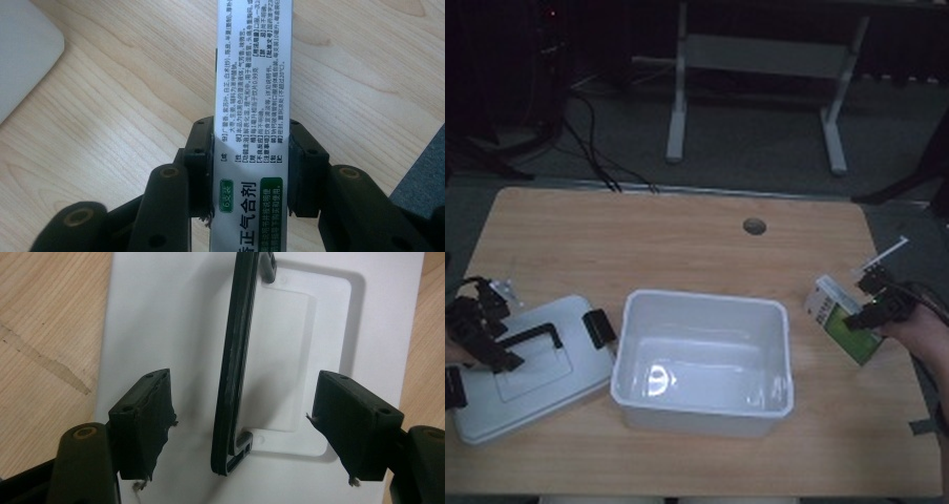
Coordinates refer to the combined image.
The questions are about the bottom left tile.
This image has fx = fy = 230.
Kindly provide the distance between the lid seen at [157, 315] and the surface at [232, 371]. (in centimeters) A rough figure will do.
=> It's about 8 cm.
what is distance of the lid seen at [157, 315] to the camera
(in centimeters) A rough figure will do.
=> The depth is 14 cm.
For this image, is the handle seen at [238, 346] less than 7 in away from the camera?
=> Yes.
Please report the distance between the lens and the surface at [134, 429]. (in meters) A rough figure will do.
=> The depth is 0.07 m.
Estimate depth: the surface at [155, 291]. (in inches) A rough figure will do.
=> The surface at [155, 291] sits about 6 in away.
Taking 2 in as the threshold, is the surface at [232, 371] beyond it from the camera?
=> Yes.
